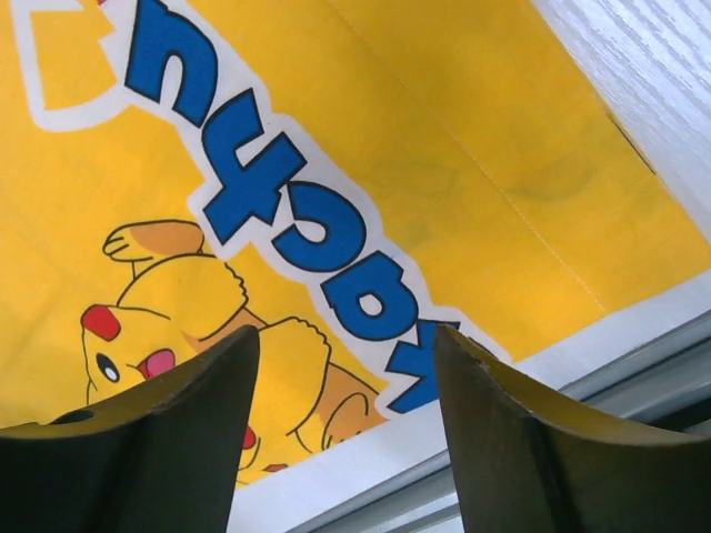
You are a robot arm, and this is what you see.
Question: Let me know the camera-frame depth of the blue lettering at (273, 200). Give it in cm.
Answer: 20.4cm

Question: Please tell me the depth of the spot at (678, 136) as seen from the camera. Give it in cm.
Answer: 14.6cm

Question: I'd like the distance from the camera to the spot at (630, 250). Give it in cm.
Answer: 16.9cm

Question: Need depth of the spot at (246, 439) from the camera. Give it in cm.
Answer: 31.1cm

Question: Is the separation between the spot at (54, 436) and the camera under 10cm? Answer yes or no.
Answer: Yes

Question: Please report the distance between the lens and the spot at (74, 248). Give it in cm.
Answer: 26.2cm

